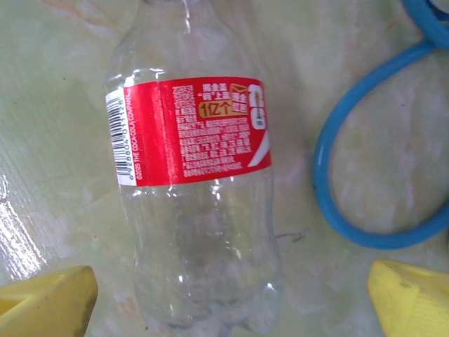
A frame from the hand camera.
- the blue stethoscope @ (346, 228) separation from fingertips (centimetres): 9.6
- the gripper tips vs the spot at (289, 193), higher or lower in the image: lower
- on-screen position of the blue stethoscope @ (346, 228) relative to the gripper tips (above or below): above
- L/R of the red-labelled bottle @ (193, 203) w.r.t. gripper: left
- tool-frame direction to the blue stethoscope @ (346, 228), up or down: down
